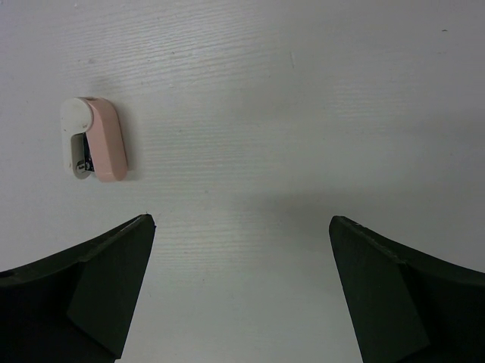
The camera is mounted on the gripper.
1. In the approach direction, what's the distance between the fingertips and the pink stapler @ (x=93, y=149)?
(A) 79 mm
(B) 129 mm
(A)
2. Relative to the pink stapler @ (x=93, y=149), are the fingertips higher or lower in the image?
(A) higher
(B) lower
(B)
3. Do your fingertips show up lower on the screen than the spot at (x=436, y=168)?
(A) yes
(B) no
(A)
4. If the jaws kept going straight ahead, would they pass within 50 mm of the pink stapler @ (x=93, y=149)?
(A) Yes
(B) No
(B)
